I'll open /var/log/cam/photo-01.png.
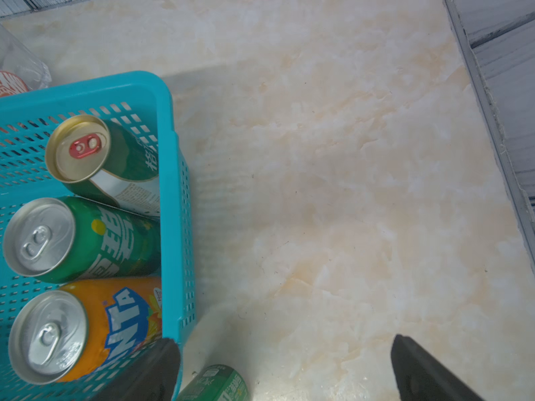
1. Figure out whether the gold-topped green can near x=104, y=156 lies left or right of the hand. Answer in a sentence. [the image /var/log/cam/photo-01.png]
Pretty sure it's left.
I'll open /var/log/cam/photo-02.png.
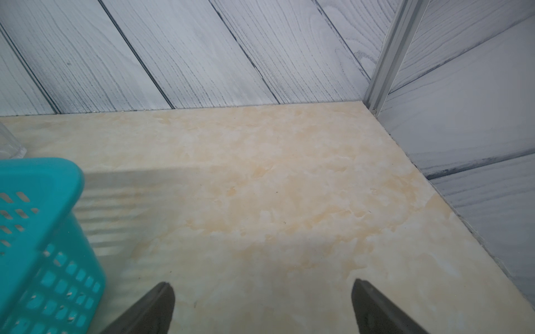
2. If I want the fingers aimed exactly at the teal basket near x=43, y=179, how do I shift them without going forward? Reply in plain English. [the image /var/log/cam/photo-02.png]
13.8 cm to the left and 3.5 cm up to line up with the teal basket near x=43, y=179.
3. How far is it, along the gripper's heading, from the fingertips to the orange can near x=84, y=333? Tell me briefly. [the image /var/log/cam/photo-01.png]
Close to 3.5 cm.
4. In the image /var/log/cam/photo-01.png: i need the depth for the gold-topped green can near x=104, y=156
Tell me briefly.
About 17.1 cm.
